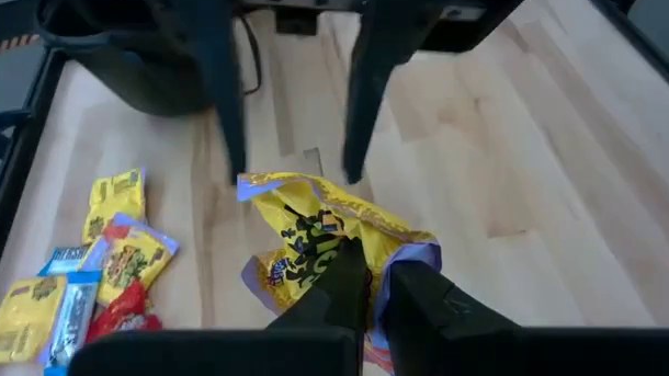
Operator: If you measured straight from the spot at [404, 303] to the spot at [160, 147] with a ruler, what would you get?
Robot: 42.1 cm
Operator: Give me the range from the camera to the spot at [377, 57].
Robot: 14.0 cm
Operator: What is the depth value of the spot at [160, 147]?
Robot: 42.5 cm
Operator: Quick one: depth of the spot at [404, 303]?
Robot: 7.3 cm
